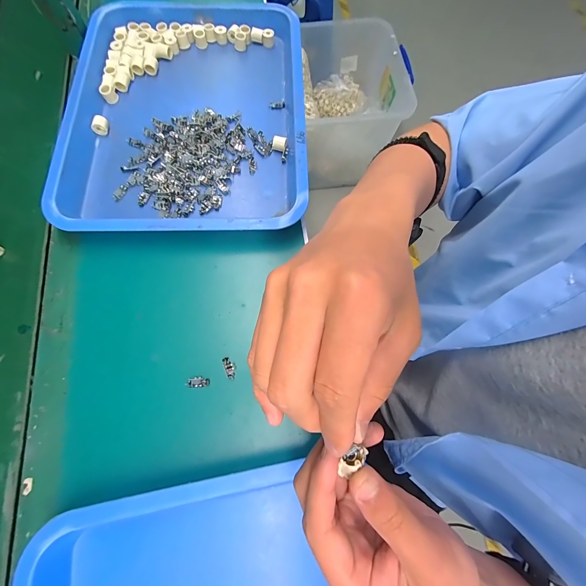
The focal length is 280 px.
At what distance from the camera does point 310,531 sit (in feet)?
0.49

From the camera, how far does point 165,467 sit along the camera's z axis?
292mm

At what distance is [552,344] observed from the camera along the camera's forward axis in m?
0.20

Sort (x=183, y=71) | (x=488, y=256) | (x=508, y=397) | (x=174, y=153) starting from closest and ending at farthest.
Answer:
1. (x=508, y=397)
2. (x=488, y=256)
3. (x=174, y=153)
4. (x=183, y=71)

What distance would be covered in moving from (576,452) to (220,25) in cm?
72.4

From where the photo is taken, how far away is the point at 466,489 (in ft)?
0.89

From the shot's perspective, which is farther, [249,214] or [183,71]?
[183,71]

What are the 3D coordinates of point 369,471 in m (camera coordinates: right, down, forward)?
(0.042, 0.097, 0.153)

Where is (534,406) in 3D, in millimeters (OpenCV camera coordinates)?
(185, 87, 216)

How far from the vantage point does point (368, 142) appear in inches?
41.04

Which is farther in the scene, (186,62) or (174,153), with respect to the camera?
(186,62)

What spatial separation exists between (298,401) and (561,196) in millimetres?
243

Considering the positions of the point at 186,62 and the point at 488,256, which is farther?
the point at 186,62

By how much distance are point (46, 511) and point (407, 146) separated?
1.676ft

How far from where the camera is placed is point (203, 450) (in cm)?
30.1

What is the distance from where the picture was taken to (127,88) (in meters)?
0.46

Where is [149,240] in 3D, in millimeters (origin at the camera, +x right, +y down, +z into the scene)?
(-189, -69, 371)

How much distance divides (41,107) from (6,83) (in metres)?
0.09

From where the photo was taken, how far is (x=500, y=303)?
222mm

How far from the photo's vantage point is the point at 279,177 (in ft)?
1.38

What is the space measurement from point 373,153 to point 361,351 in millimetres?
1184

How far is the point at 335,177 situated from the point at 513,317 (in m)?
1.15

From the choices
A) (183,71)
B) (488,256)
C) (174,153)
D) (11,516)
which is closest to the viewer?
(488,256)
